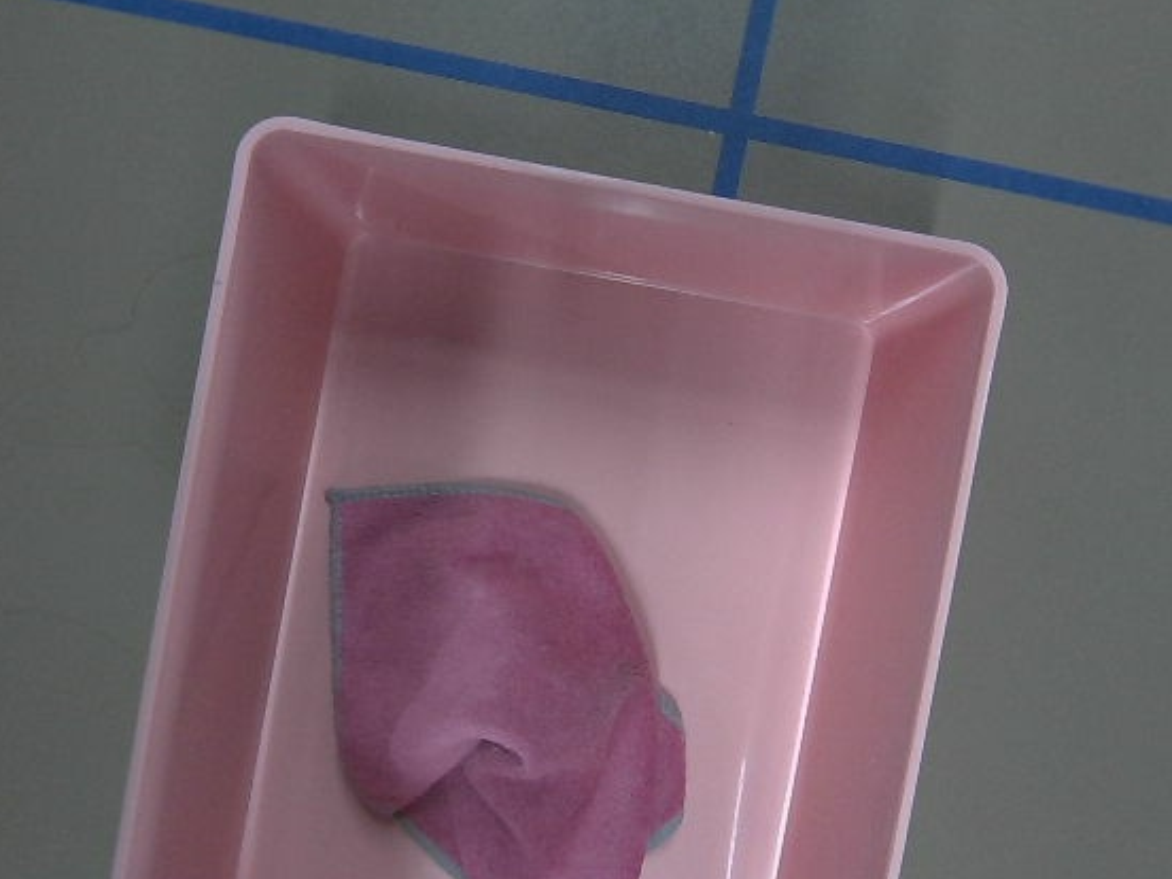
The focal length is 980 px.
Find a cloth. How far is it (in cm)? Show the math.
Pixel: (502, 712)
Opposite edges: (335, 721), (678, 713)
Span in pixels = √((678 - 335)² + (721 - 713)²) = 343 px
True span ≈ 14.2 cm
Depth = focal length · true span / span in pixels = 980 · 14.2 / 343 = 40.6 cm
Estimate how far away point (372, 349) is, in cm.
40.7
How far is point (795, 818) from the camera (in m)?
0.407
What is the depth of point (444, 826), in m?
0.408
